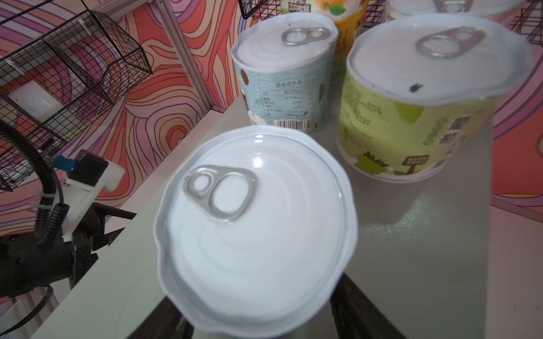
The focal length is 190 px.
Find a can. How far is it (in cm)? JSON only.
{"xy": [425, 85], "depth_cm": 8.8}
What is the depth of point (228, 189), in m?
0.081
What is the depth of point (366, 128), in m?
0.110
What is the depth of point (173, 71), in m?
0.673
